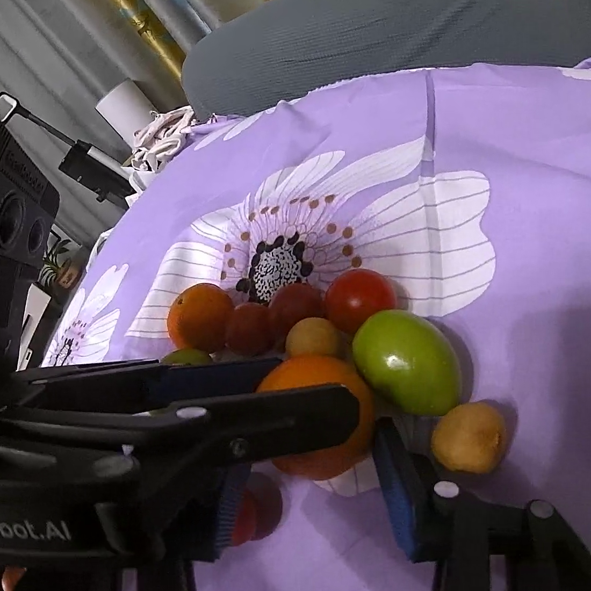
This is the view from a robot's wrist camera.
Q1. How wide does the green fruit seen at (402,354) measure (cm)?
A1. about 3.0 cm

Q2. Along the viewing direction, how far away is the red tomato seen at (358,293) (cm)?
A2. about 13.7 cm

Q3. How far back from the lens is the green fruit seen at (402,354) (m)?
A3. about 0.110 m

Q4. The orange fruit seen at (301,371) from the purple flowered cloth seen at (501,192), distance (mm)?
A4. about 119 mm

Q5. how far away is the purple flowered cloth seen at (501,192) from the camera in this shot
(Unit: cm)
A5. about 12.2 cm

